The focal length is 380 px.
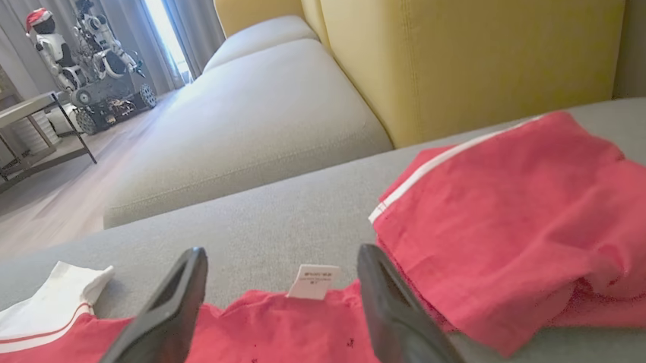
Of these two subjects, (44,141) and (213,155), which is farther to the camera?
(44,141)

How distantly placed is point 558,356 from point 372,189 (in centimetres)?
21.5

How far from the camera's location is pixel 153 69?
3.573m

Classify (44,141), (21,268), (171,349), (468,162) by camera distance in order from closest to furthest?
(171,349) < (468,162) < (21,268) < (44,141)

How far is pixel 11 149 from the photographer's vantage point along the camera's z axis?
259.9 centimetres

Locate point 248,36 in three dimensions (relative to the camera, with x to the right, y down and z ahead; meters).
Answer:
(-0.438, -0.838, 2.244)

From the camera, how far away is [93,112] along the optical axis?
10.010 ft

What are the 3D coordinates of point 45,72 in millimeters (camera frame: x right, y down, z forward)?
(-2578, -1035, 3320)

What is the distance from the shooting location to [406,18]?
537mm

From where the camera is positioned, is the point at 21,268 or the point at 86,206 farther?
the point at 86,206

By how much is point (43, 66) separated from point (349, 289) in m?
4.171

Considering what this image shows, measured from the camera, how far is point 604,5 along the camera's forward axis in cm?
53.2

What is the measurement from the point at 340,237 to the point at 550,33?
16.86 inches

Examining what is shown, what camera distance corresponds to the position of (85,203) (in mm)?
1673

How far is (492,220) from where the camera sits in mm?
243

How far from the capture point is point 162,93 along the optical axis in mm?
3655

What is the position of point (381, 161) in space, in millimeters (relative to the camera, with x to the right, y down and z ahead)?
(67, -22, 450)

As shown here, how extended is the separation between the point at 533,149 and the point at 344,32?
30.82 inches

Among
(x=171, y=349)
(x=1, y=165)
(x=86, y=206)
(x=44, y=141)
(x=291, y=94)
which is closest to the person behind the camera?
(x=171, y=349)

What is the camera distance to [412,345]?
0.074 meters

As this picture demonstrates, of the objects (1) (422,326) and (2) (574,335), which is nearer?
(1) (422,326)

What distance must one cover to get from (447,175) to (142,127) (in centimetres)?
285.4

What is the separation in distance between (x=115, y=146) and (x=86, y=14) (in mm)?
1361
